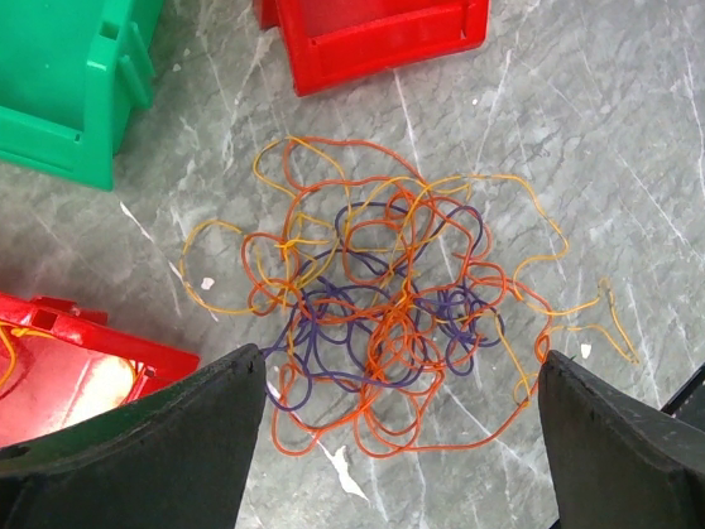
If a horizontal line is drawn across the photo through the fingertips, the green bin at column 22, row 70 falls above it.
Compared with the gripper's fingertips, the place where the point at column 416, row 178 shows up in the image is higher.
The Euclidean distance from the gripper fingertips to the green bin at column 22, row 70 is 272 millimeters.
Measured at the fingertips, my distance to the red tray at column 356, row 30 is 212 millimeters.
